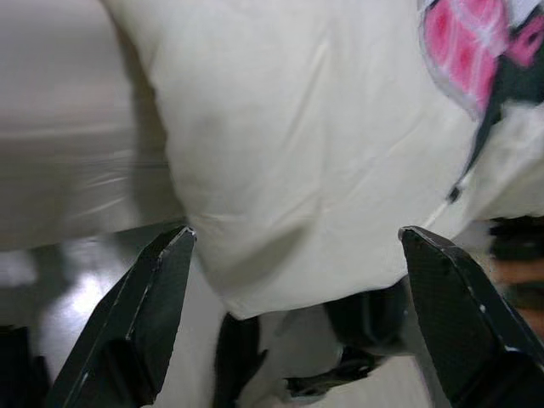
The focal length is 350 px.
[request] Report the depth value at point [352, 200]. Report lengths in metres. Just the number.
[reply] 0.173
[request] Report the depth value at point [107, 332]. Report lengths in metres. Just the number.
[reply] 0.067
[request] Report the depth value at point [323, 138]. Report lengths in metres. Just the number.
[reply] 0.142
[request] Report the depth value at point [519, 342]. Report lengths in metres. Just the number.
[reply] 0.064
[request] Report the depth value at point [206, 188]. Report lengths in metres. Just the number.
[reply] 0.136
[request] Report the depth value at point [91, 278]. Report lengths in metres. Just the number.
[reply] 0.504
